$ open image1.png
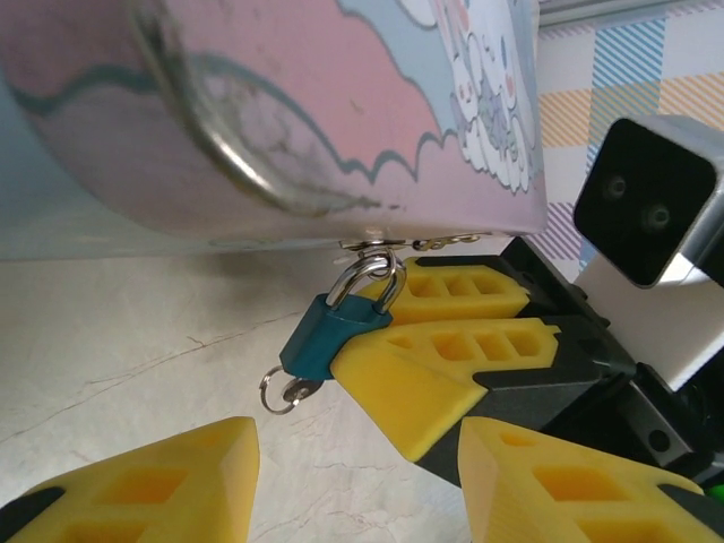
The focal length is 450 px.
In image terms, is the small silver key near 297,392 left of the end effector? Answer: yes
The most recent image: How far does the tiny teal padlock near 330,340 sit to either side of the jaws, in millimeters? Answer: left 7 millimeters
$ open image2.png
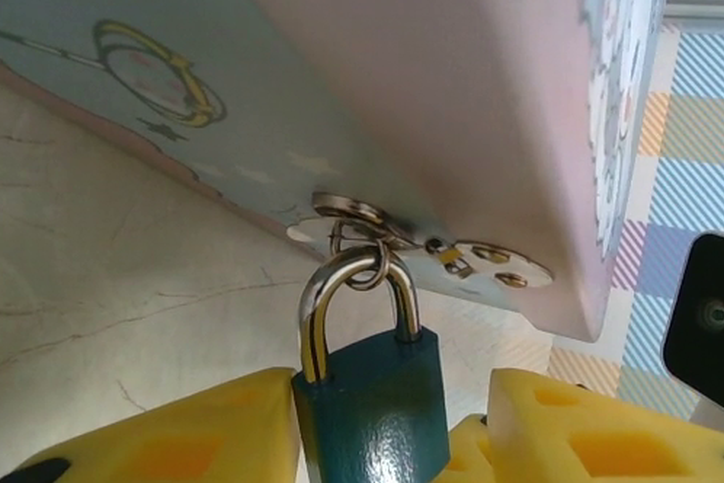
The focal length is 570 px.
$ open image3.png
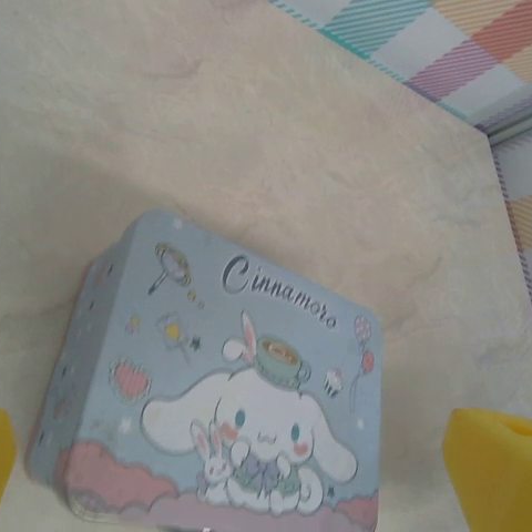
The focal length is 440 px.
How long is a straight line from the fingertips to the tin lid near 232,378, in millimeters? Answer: about 111 millimeters
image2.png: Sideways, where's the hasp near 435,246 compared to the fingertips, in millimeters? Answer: right 7 millimeters
